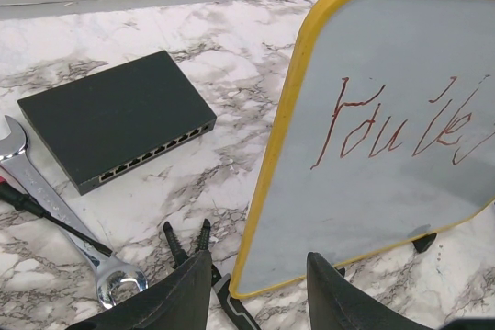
The fingertips would draw level with the black box seen at (103, 123) after a forward move of 8.3 inches.
The side of the gripper that the wrench is on is the left.
Measured left/right from the fingertips, the black box seen at (103, 123) sits 6.3 inches left.
